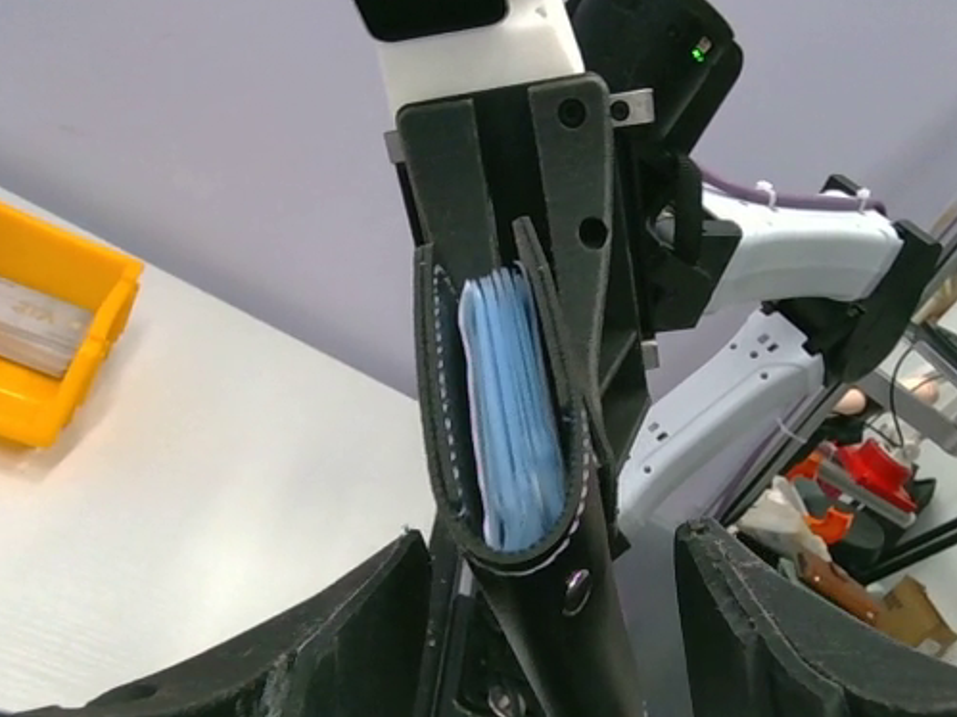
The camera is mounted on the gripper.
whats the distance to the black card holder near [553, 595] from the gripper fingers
Roughly 1.2 centimetres.

